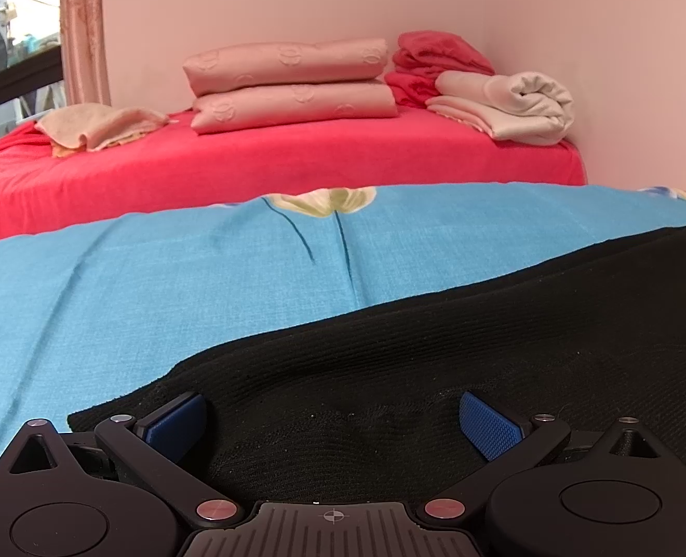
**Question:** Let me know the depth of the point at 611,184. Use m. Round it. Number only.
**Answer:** 0.81

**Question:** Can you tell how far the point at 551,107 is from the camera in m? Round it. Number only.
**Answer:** 0.79

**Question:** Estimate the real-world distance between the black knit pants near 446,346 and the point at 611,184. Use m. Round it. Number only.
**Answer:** 0.95

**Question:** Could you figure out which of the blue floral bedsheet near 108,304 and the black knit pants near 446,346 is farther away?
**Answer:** blue floral bedsheet

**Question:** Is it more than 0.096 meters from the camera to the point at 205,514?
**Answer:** no

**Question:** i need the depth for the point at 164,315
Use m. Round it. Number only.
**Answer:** 0.24

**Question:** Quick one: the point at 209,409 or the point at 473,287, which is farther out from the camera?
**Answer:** point at 473,287

